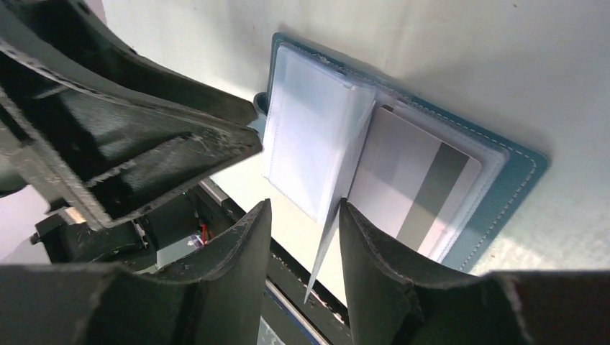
Looking at the picture, is the striped card to the right or to the left of the fingertips? right
left or right: gripper position relative to the wallet in the image? left
